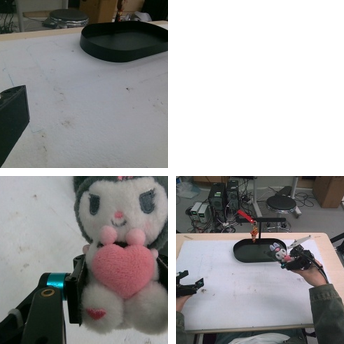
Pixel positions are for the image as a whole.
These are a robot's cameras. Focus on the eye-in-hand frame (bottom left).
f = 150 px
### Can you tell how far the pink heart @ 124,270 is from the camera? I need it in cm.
7.4 centimeters

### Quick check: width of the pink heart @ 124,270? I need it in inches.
1.2 inches

